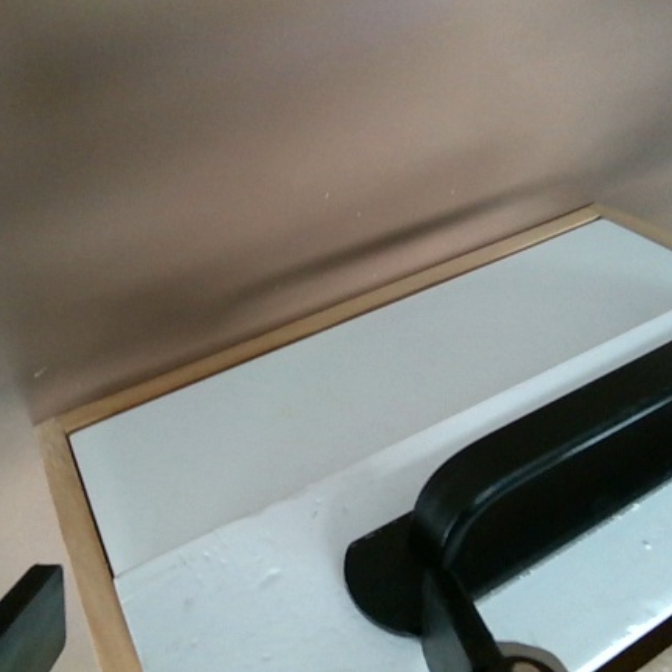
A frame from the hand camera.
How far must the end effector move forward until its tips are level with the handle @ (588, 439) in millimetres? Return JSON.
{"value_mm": 9}
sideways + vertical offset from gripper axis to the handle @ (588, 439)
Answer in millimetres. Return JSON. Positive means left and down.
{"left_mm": -97, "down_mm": -37}
